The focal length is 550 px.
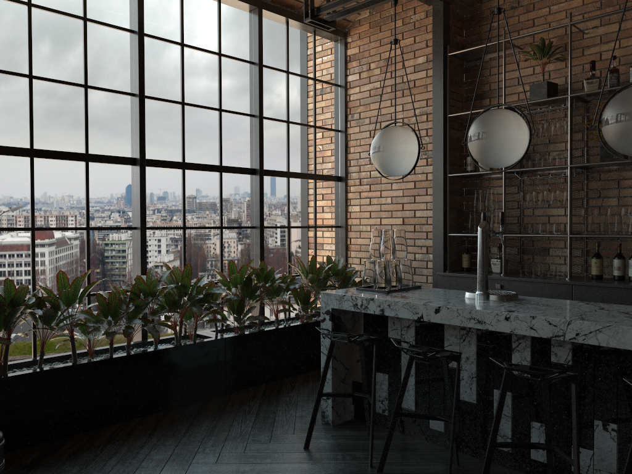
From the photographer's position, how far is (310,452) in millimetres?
3257

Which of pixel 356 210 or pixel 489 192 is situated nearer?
pixel 489 192

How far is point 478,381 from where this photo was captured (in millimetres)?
3128

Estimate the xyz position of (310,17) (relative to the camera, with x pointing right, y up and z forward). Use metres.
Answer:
(-0.04, 1.62, 4.04)

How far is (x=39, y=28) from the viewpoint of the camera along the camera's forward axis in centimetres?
390

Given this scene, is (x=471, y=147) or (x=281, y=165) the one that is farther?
(x=281, y=165)

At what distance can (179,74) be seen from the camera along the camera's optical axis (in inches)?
185

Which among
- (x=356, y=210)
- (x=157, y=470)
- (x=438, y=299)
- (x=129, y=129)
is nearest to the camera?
(x=157, y=470)

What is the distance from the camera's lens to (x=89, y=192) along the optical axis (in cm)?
417

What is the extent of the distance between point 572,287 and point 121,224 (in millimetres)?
3620

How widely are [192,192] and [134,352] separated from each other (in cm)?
155

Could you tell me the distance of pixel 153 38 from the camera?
4524 millimetres

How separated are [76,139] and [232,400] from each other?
231cm

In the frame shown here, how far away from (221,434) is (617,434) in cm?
228

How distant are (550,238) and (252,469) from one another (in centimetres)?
337

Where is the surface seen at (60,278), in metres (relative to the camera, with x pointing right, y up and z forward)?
(-1.70, -0.28, 3.65)

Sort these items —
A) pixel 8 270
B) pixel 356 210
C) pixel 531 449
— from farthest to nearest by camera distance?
pixel 356 210, pixel 8 270, pixel 531 449

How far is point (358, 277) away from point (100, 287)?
9.20 feet

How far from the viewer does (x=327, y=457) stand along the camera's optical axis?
3189 millimetres

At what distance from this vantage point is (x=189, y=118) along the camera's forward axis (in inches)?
188

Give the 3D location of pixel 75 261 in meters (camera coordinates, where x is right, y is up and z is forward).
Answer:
(-1.80, -0.18, 4.10)

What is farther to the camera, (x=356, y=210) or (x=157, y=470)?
(x=356, y=210)

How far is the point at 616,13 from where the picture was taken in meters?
4.54
